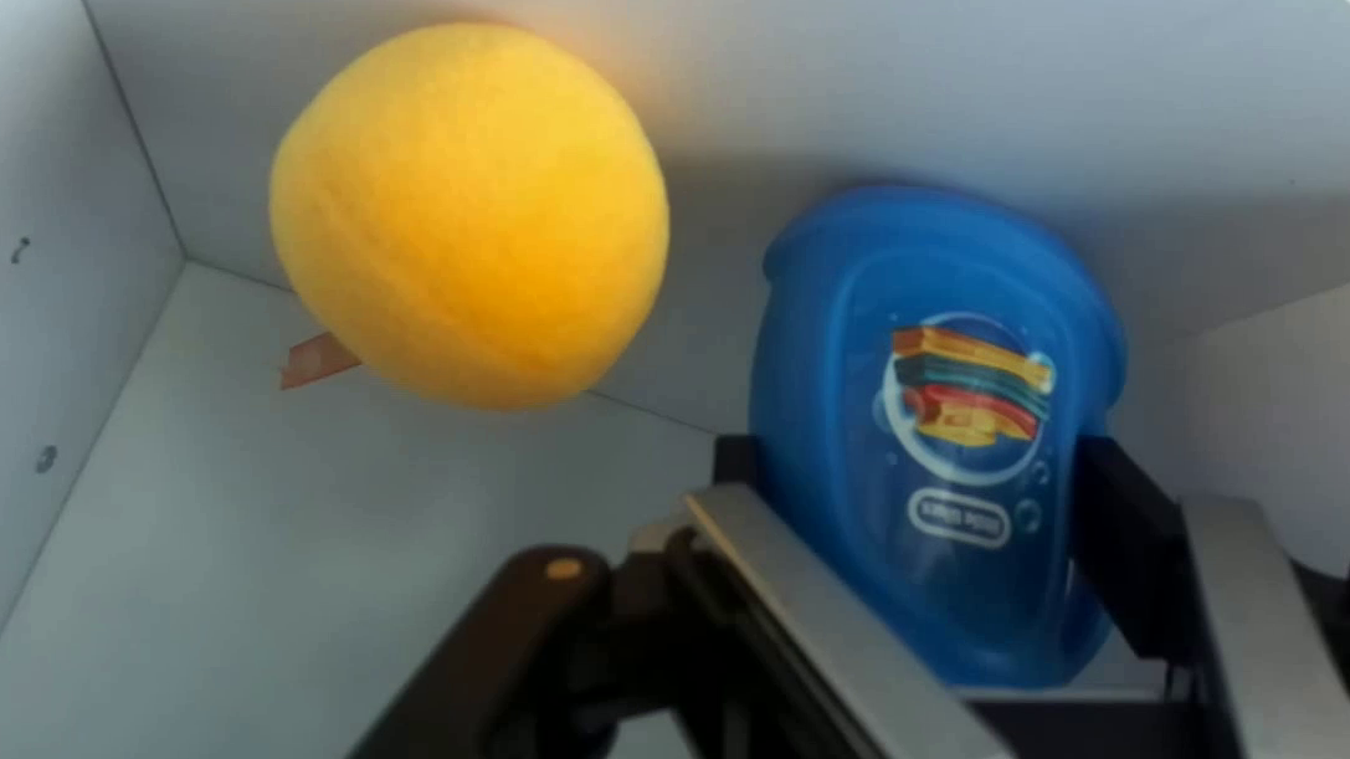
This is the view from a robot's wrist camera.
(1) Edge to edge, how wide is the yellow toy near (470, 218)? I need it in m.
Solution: From the image, the width of the yellow toy near (470, 218) is estimated at 0.063 m.
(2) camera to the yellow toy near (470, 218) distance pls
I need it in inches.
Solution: The camera is separated from the yellow toy near (470, 218) by 5.3 in.
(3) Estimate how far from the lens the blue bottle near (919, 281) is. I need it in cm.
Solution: The depth of the blue bottle near (919, 281) is 15.3 cm.
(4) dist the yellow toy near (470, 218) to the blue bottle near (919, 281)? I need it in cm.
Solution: distance from the yellow toy near (470, 218) to the blue bottle near (919, 281) is roughly 7.3 cm
